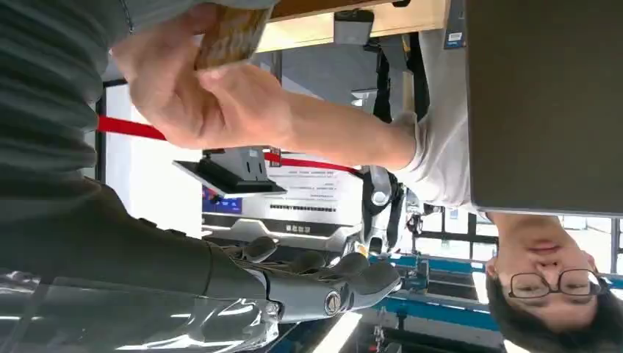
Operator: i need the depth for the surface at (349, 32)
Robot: It's roughly 0.416 meters from the lens.
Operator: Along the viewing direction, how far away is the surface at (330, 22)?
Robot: Maybe 0.423 meters.
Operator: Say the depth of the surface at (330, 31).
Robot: It's about 0.455 meters away.
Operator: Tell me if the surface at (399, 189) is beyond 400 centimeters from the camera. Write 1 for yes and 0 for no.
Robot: 0
